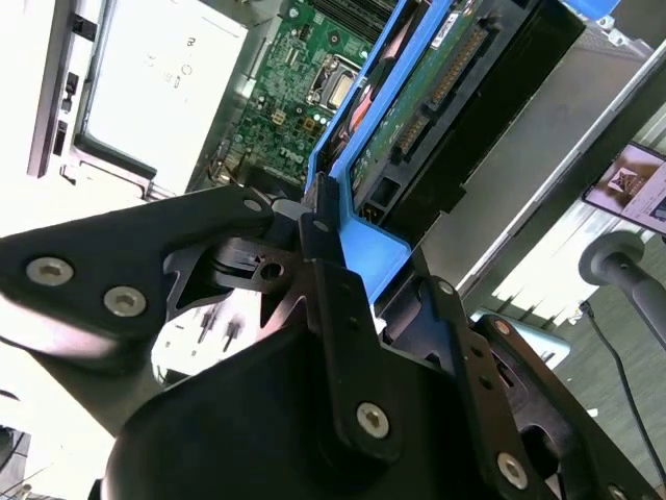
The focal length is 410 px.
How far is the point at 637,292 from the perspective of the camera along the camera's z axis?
48.1 cm

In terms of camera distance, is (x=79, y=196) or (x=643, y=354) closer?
(x=79, y=196)

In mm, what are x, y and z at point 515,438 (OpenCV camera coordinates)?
(34, 36, 76)

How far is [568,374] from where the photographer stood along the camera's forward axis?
1.870m

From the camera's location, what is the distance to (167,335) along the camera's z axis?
0.591 metres

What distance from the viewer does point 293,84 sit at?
1.324 feet

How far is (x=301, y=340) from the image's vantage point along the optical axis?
3.20 inches

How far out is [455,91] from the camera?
0.116 m

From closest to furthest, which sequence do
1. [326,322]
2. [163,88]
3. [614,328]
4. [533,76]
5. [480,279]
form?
[326,322]
[533,76]
[163,88]
[480,279]
[614,328]

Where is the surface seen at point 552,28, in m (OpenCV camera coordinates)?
(0.057, -0.057, 0.105)

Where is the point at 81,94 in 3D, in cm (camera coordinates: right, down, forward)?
(-16.1, -9.8, 26.2)

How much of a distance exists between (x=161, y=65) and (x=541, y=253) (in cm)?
48.4

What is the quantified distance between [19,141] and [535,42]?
312 millimetres

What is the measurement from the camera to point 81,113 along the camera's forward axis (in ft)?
0.889

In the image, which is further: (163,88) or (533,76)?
(163,88)

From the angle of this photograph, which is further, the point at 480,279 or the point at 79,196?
the point at 480,279

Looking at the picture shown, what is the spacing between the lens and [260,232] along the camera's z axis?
4.18 inches

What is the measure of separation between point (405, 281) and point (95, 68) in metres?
0.249

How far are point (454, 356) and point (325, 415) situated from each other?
0.040 meters

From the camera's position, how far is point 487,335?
11.6 centimetres

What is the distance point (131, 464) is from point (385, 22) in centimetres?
40.2

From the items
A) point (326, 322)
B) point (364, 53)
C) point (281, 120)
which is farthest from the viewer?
point (281, 120)

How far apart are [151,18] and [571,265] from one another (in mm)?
544
